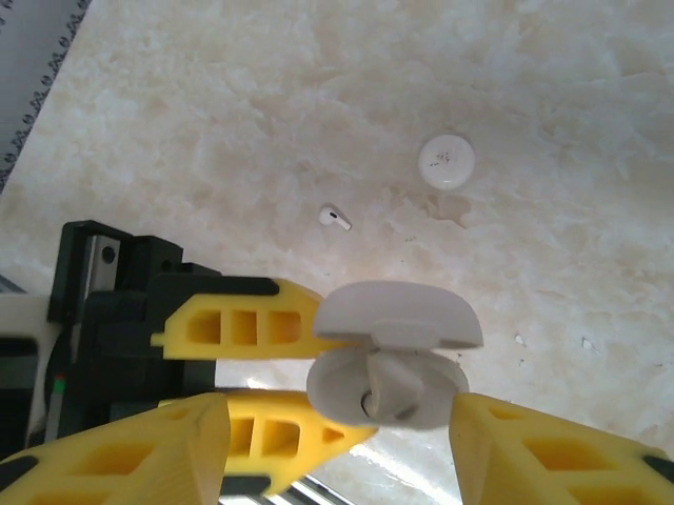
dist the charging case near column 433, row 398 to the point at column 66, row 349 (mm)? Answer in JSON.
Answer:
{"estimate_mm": 113}
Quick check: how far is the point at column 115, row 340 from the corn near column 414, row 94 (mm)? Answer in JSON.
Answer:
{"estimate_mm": null}
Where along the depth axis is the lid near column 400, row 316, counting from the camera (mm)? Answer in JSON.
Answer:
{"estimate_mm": 103}
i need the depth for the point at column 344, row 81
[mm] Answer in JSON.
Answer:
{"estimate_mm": 418}
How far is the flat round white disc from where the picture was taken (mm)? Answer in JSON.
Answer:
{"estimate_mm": 361}
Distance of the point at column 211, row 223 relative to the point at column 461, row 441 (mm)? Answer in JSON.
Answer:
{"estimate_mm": 394}
